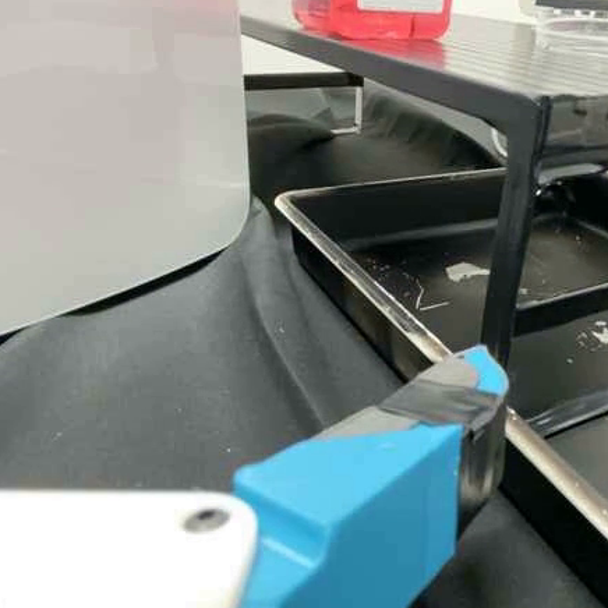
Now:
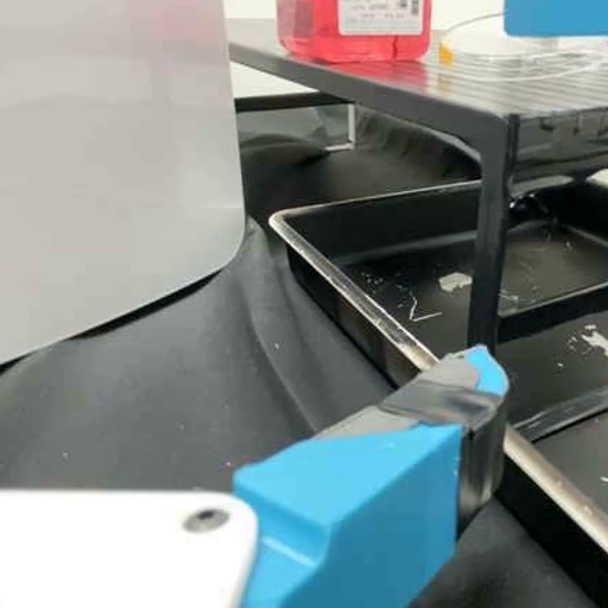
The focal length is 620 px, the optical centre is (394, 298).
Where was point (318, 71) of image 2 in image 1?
[334, 47]
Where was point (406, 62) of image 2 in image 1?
[424, 41]
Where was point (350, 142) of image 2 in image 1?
[357, 126]
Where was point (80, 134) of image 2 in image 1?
[84, 103]
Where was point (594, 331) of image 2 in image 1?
[605, 327]
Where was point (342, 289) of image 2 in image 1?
[350, 274]
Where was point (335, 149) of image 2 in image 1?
[341, 132]
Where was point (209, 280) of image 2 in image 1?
[212, 260]
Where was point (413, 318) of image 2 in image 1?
[420, 307]
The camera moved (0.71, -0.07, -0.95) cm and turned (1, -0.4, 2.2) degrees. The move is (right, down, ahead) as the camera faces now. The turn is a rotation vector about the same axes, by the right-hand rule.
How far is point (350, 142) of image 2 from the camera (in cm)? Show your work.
Same point in image 1: (357, 126)
Lens distortion: small
With the camera's turn undone = (357, 126) rotated by (-1, 0.4, -2.2) degrees = (355, 139)
Shift in x = 355 - 350 = 5 px, too small to triangulate
Depth by eye ≈ 84.1 cm
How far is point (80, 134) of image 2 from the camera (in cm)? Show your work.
Same point in image 1: (84, 103)
Lens distortion: small
With the camera's turn undone = (84, 103) rotated by (-1, 0.4, -2.2) degrees = (84, 127)
Shift in y = 127 - 134 = -7 px, too small to triangulate
Depth by eye ≈ 33.8 cm
